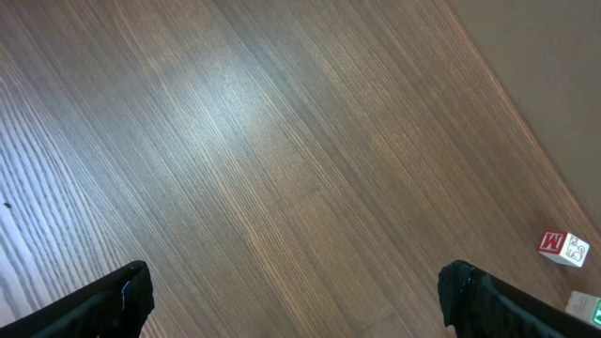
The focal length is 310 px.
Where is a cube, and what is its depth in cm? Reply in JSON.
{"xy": [562, 247], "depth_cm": 34.8}
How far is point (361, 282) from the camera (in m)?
0.346
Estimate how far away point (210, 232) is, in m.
0.334
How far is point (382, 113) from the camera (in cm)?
37.6
